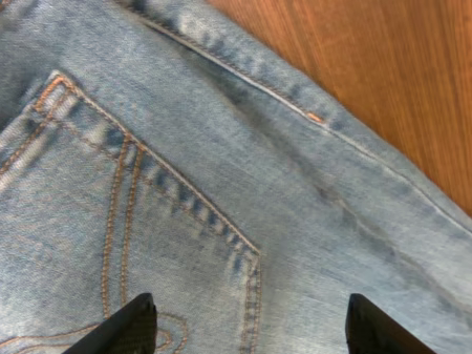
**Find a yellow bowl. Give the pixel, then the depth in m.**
No yellow bowl in this image.

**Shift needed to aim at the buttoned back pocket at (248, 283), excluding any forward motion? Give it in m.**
No buttoned back pocket visible.

**How far forward, along the gripper's axis, is the stitched back pocket at (77, 242) from the tips of the jaws? Give it in m.**
0.031 meters.

